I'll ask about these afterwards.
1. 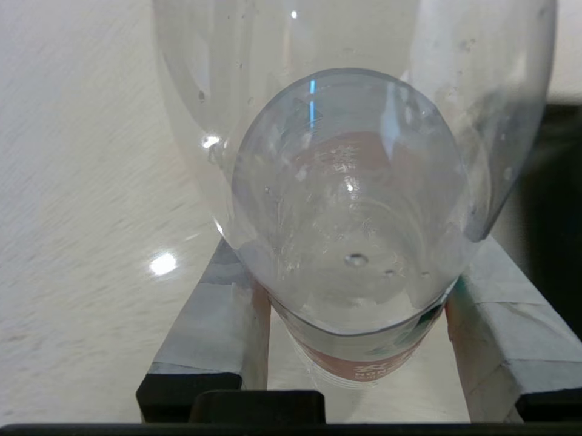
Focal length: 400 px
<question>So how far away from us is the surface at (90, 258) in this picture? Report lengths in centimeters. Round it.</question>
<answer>28</answer>
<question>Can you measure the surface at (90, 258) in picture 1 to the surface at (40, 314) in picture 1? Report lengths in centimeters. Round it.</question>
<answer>4</answer>
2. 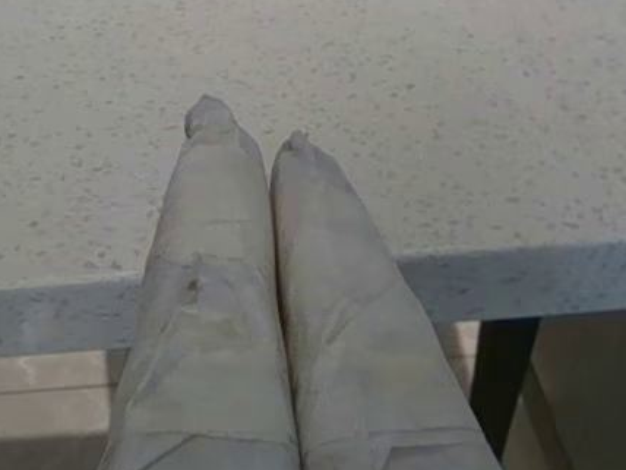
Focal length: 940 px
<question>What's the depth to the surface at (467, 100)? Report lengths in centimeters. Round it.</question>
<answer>40</answer>
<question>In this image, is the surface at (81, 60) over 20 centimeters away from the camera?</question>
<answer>Yes.</answer>
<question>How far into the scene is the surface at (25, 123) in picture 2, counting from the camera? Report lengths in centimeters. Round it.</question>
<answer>38</answer>
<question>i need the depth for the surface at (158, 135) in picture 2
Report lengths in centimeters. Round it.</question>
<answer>38</answer>
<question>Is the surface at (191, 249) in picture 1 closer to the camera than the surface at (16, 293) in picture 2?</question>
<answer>Yes.</answer>
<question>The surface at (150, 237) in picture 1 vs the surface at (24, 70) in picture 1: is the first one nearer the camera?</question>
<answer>Yes.</answer>
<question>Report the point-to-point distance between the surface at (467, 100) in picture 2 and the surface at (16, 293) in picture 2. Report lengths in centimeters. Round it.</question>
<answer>20</answer>
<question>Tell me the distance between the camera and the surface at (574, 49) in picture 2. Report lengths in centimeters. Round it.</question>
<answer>43</answer>
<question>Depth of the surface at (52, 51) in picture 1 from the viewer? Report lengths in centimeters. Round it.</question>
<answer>41</answer>
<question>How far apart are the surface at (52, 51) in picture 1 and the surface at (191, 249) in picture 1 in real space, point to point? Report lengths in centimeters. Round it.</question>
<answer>29</answer>
